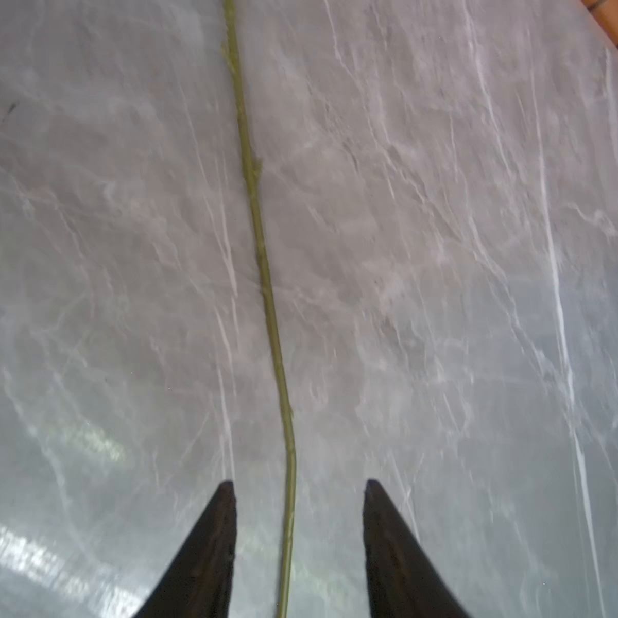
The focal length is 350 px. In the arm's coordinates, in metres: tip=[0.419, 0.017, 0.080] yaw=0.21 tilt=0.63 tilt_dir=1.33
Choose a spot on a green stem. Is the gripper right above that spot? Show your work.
Green stem: at (252, 166)
Spot straight below the gripper: (252, 436)
Error right in the image ≈ -0.002 m
Error up in the image ≈ 0.117 m
Image right, in the arm's axes = (cos(yaw), sin(yaw)) = (cos(0.21), sin(0.21)) = (0.978, 0.208)
Image up, in the arm's axes = (-sin(yaw), cos(yaw)) = (-0.208, 0.978)
Move = error right × image right + error up × image up = -0.002 × (0.978, 0.208) + 0.117 × (-0.208, 0.978) = (-0.026, 0.114) m
Target = tip + move = (0.419, 0.017) + (-0.026, 0.114) = (0.393, 0.131) m
Length of the move = √((-0.026)² + 0.114²) = 0.117 m
Lined up (within 0.02 m)? 0.117 ≥ 0.02, so no
